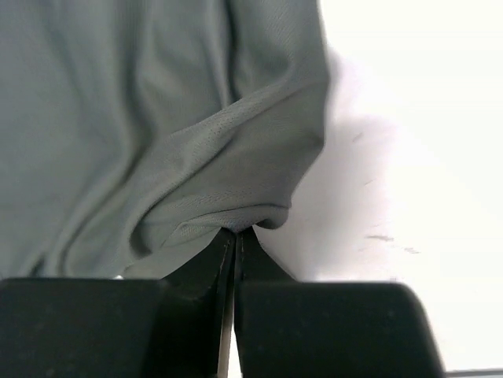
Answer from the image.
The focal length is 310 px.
1. whats the distance gripper tips -> the cloth @ (157, 118)
[centimetres] Tell me briefly.
The cloth @ (157, 118) is 7 centimeters away.
